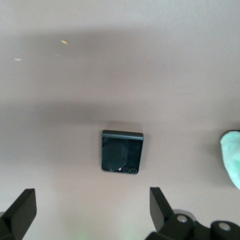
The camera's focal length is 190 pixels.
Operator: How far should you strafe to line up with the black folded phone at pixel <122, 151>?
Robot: Right: 1.7in.
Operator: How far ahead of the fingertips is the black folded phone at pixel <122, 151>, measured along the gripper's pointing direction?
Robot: 6.9in.
